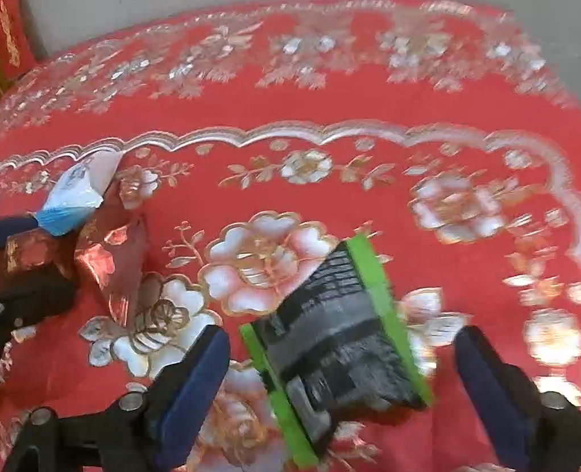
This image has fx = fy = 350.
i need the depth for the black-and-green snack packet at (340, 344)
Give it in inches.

3.9 in

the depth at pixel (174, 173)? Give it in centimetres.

21.2 cm

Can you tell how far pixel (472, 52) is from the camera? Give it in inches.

10.3 in

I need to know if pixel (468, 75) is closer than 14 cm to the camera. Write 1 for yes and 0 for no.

0

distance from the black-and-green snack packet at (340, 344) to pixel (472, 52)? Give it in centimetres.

30.2 cm

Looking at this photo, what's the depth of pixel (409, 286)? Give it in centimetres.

14.4 cm

